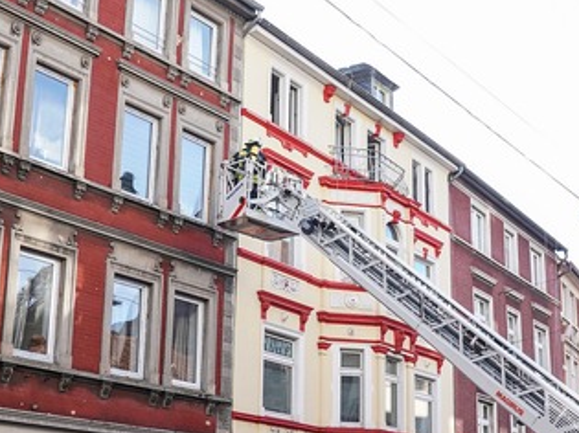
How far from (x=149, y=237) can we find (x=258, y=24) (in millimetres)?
6641

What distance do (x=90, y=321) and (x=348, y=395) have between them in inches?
312

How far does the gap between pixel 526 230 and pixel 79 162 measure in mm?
23052

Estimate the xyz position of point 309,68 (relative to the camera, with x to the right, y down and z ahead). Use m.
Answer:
(0.57, -3.85, 25.95)

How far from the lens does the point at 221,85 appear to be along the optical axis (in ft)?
75.5

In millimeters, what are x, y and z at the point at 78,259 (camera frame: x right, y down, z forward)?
(-3940, 843, 18946)

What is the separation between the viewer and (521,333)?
35275 millimetres

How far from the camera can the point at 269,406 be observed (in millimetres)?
22643

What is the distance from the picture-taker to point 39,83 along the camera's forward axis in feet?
63.9

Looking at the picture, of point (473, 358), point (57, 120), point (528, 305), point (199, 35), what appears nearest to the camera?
point (473, 358)

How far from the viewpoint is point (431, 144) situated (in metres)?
30.7

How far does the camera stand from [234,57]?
77.5ft

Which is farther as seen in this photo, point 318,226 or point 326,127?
point 326,127

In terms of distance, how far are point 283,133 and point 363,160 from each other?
3823 mm

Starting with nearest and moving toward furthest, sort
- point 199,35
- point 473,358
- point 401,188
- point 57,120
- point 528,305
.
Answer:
point 473,358 < point 57,120 < point 199,35 < point 401,188 < point 528,305

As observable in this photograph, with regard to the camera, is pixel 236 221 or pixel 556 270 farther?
pixel 556 270

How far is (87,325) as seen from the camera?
18.8m

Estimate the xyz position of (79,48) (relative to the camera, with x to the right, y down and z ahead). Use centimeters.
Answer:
(-405, -326, 2012)

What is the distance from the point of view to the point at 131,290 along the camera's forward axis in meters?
20.1

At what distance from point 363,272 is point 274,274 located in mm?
4632

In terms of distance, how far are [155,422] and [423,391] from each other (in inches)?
412

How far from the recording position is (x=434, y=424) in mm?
27621

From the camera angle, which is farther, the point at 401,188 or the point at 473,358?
the point at 401,188
